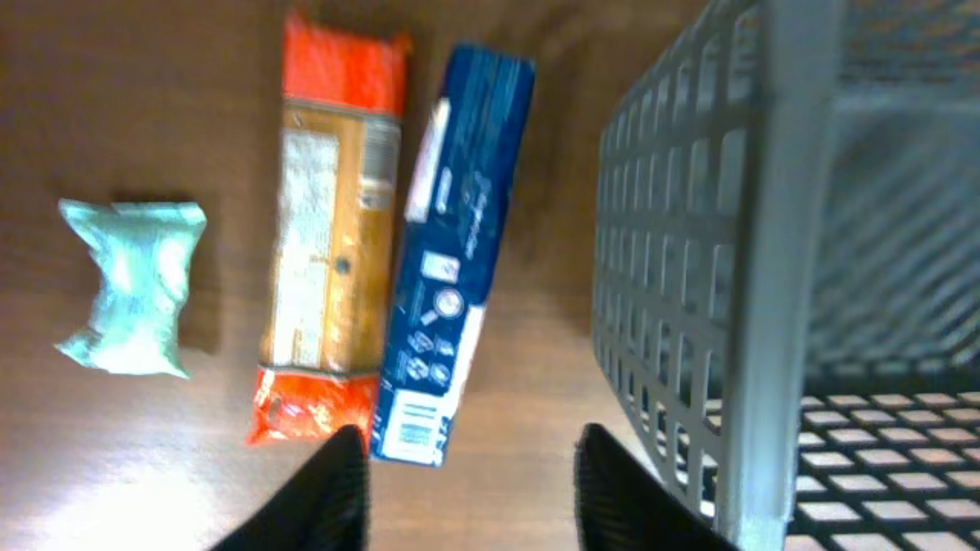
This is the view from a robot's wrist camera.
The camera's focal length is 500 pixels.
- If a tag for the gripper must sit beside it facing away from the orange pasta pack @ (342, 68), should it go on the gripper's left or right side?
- Right.
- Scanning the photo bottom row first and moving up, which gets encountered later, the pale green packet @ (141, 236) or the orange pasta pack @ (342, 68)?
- The orange pasta pack.
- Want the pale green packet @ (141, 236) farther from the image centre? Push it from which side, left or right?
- Right.
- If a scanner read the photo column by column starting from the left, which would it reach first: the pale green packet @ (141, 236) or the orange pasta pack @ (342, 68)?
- The pale green packet.
